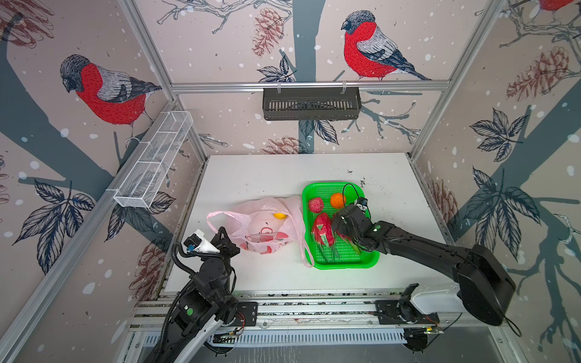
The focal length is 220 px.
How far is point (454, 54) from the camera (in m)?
0.877
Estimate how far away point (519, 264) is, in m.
0.662
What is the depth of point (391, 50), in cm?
88.8
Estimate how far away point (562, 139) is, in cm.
54.4
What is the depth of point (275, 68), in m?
0.939
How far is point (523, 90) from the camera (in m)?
0.644
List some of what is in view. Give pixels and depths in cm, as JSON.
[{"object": "black hanging wire basket", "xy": [291, 103], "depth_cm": 110.3}, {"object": "white wire mesh shelf", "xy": [151, 161], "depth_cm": 79.5}]
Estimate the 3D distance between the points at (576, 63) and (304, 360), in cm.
105.6
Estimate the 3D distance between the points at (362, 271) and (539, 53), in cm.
84.9
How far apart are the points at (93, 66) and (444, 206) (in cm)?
140.6
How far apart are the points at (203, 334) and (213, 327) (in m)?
0.028
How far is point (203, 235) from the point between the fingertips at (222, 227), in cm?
10.4
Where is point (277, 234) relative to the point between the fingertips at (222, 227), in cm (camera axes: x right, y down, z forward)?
17.0, 5.8, 12.9
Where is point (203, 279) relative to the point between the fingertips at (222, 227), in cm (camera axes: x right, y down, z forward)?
2.9, 7.0, -21.4
